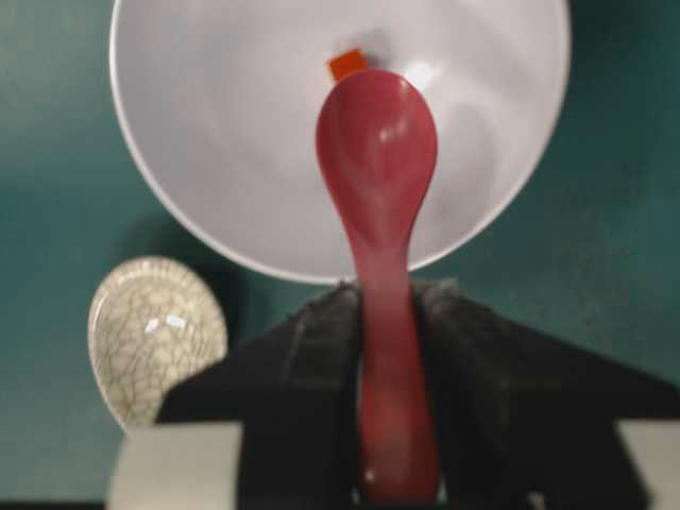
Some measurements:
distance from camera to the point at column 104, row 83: 30.8 centimetres
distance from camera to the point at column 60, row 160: 31.7 centimetres
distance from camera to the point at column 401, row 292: 15.2 centimetres
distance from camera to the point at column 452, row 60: 26.6 centimetres
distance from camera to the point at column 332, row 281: 23.7 centimetres
